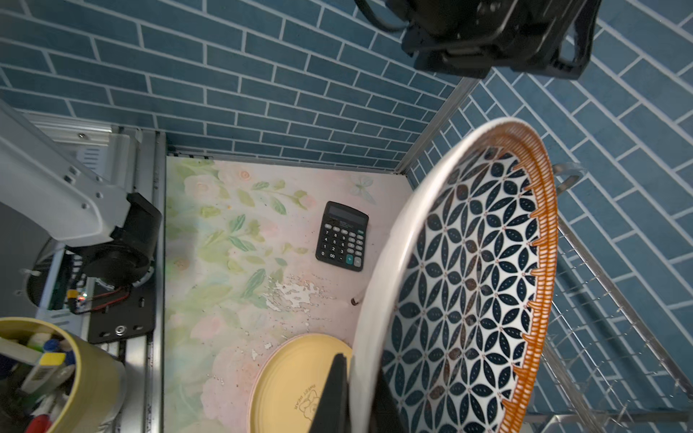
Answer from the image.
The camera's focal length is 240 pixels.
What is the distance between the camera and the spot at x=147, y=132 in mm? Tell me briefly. The depth of the spot at x=147, y=132 is 525 mm.
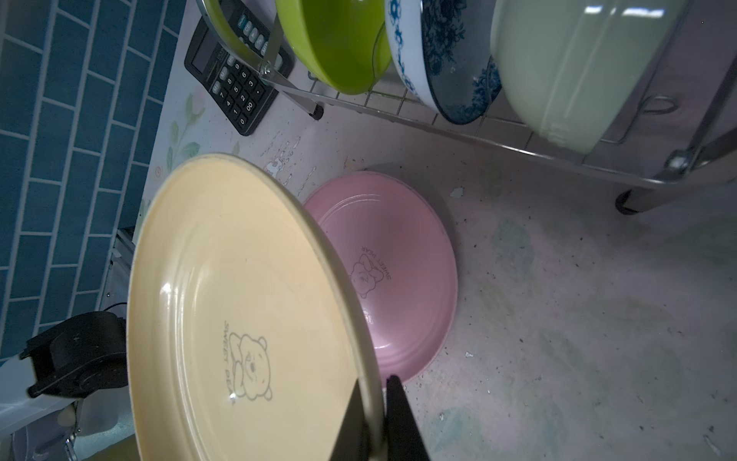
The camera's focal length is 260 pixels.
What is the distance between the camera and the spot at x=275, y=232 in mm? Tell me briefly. The depth of the spot at x=275, y=232 is 127 mm.
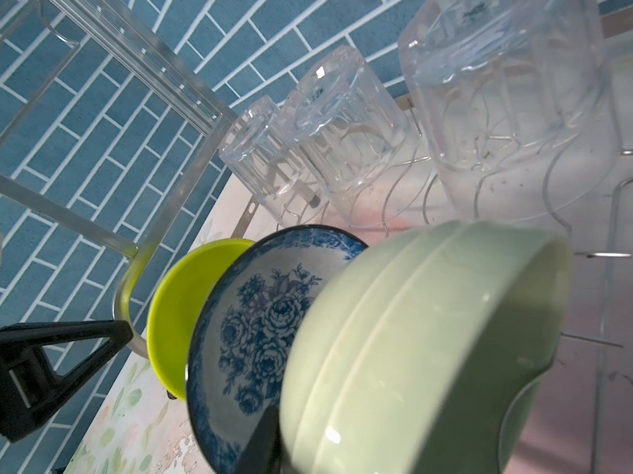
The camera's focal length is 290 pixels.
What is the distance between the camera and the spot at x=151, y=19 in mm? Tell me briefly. The depth of the spot at x=151, y=19 is 513 mm.
